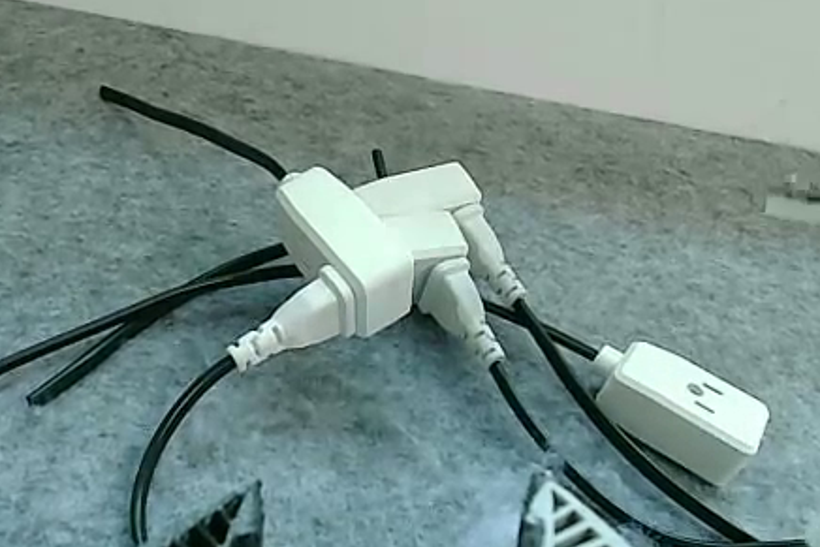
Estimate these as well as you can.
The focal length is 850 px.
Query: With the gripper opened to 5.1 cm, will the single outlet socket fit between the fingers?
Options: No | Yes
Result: Yes
